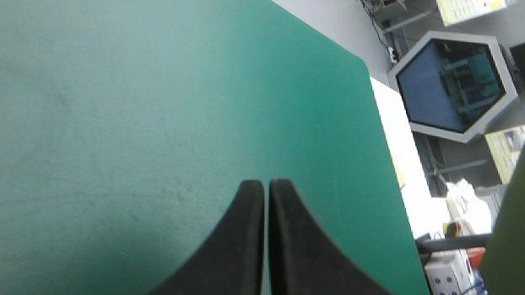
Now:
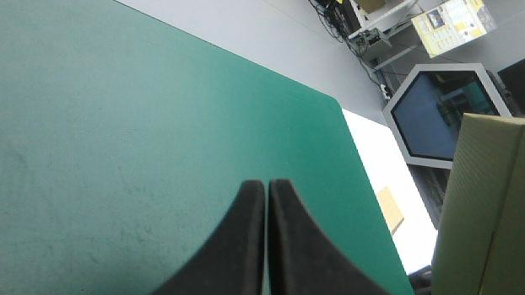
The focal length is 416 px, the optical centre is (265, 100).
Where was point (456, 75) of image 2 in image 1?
[465, 46]
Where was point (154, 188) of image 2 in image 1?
[195, 144]
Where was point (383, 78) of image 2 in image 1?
[392, 41]
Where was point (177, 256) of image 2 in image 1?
[214, 218]
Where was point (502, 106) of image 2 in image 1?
[509, 82]
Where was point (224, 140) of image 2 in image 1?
[261, 97]
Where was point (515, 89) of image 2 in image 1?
[524, 68]
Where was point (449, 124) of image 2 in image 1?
[449, 94]
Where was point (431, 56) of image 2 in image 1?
[446, 24]
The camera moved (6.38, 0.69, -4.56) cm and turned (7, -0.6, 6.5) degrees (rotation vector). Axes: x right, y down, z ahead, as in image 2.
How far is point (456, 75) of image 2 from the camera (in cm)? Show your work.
In image 1: (465, 46)
Lens distortion: small
Corrected for the turn = (465, 46) rotated by (-7, 0.6, -6.5) degrees = (464, 75)
Disparity in x = 464 − 456 = 8 px, too small to triangulate
Depth ≈ 358.2 cm
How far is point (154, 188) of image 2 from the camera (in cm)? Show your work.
In image 1: (195, 144)
Lens distortion: small
Corrected for the turn = (195, 144) rotated by (-7, 0.6, -6.5) degrees = (206, 204)
Disparity in x = 206 − 154 = 52 px
Pixels from centre = 206 − 265 = -59 px
Depth = (focal length × move right − pixels from centre × move ahead) ÷ disparity = (416 × 6.38 − (-59) × (-4.56)) ÷ 52 = (2654.08 − 269.04) ÷ 52 = 2385.04 ÷ 52 = 45.9 cm
